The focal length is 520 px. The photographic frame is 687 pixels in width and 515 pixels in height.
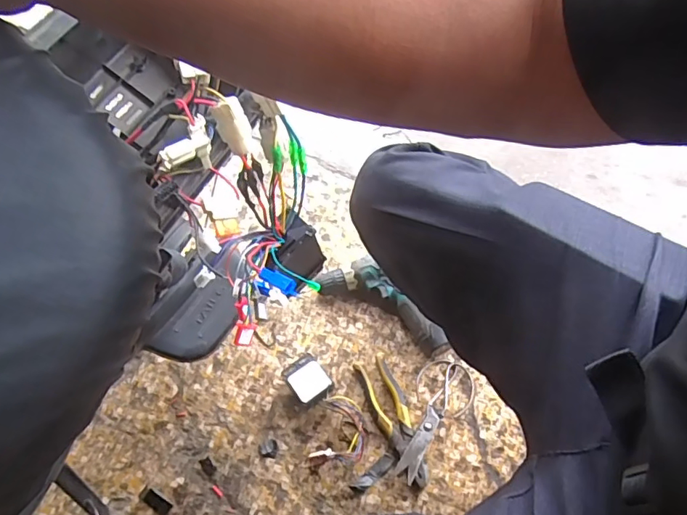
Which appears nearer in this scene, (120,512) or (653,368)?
(653,368)

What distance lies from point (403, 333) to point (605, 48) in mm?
655

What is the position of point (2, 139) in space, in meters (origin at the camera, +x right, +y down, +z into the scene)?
(-0.125, -0.043, 0.190)

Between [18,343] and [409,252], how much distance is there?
15.37 inches

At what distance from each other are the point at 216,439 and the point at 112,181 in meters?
0.623

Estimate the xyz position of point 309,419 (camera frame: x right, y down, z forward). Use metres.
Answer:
(-0.050, 0.240, 0.765)

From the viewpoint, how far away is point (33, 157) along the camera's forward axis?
195 millimetres

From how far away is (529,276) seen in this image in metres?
0.456

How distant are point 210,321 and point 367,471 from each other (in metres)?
0.302

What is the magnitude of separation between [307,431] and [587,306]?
473 mm

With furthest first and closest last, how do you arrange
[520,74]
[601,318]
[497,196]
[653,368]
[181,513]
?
[181,513] → [497,196] → [601,318] → [653,368] → [520,74]

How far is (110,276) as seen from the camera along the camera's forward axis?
206 mm

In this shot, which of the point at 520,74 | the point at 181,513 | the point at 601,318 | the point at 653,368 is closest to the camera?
the point at 520,74

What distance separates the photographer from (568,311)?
424mm

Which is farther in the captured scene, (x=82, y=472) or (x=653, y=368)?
(x=82, y=472)

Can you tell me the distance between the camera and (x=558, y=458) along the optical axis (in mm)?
394

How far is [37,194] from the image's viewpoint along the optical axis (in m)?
0.193

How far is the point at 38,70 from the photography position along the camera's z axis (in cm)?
21.4

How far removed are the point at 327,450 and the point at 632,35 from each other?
25.29 inches

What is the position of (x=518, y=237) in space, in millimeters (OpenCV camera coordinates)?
(156, -18, 462)

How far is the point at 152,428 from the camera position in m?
0.763

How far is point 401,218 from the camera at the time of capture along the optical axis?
0.527m
